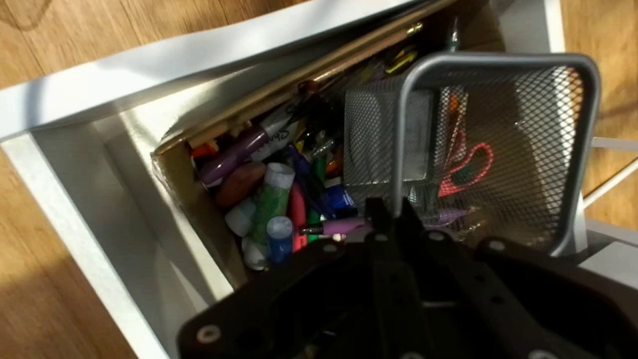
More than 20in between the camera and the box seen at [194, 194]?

no

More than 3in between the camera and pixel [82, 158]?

yes

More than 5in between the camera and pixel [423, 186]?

yes

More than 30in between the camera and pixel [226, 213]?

no

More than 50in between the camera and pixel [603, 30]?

no

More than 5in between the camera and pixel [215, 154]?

yes

